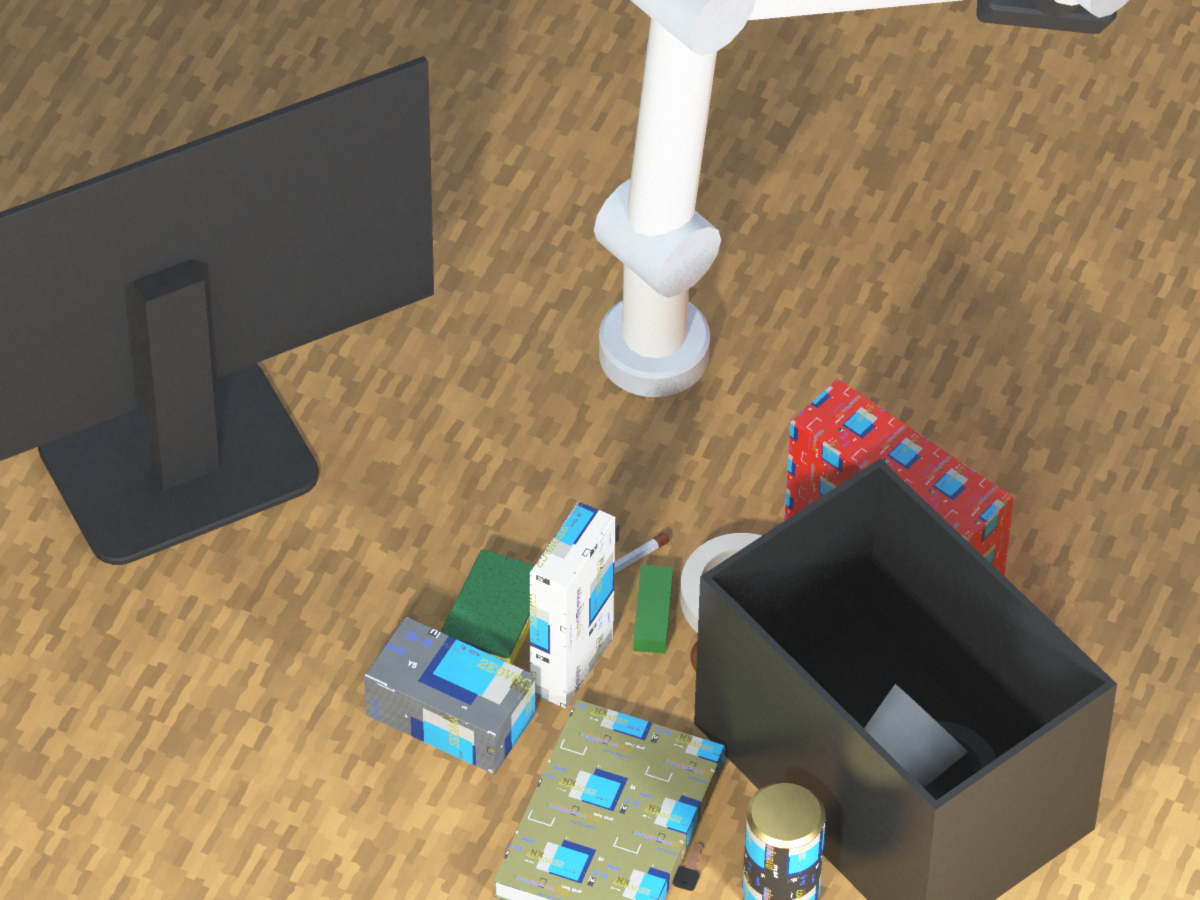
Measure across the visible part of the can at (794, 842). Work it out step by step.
Actual size: about 6.5 cm
Edges: (745, 839), (822, 844)
Size in pixels = sqrt((822 - 745)^2 + (844 - 839)^2) = 77 px
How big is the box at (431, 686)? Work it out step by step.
Actual size: about 14.2 cm
Edges: (375, 660), (524, 729)
Size in pixels = sqrt((524 - 375)^2 + (729 - 660)^2) = 164 px
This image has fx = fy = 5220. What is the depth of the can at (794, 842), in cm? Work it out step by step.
Depth = focal length * actual size / size in pixels = 5220 * 6.5 / 77 = 440.6 cm
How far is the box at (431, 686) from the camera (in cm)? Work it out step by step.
Depth = focal length * actual size / size in pixels = 5220 * 14.2 / 164 = 452.0 cm
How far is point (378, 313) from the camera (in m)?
4.697
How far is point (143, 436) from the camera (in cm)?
473.5
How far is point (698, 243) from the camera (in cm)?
464.2
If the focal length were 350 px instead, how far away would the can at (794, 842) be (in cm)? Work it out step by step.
Depth = focal length * actual size / size in pixels = 350 * 6.5 / 77 = 29.5 cm
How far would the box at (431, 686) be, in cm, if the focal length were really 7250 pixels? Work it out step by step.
Depth = focal length * actual size / size in pixels = 7250 * 14.2 / 164 = 627.7 cm
